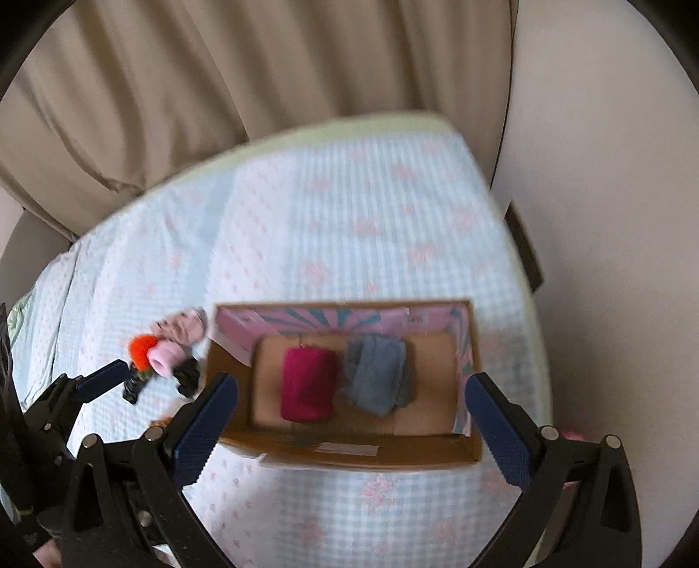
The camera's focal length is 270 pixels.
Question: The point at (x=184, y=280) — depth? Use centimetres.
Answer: 47.7 centimetres from the camera.

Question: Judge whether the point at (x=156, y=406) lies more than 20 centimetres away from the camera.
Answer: Yes.

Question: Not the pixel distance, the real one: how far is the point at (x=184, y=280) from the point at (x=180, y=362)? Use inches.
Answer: 7.2 inches

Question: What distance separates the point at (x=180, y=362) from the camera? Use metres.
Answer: Around 0.376 metres.

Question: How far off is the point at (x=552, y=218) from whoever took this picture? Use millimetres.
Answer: 441 millimetres, roughly.

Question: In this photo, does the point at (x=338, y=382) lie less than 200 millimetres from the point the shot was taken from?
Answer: No.

